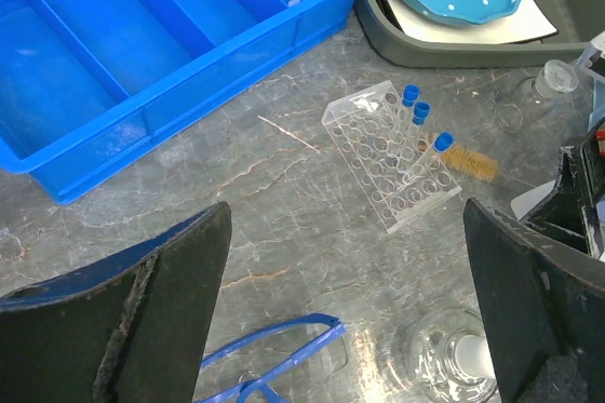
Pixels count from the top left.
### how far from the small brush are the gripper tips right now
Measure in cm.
31.6 cm

